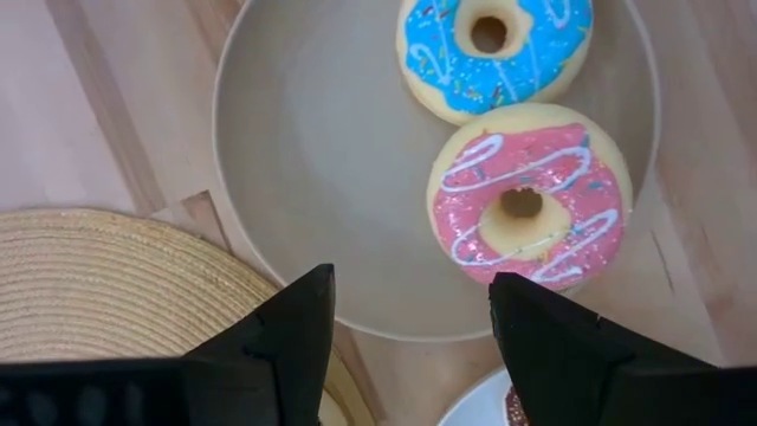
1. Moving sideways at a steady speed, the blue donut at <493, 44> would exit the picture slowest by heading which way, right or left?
Left.
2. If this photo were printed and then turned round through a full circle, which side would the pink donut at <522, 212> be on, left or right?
Right.
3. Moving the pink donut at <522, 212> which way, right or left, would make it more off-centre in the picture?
Right.
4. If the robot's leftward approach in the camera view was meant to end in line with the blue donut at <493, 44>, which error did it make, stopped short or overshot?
Overshot.
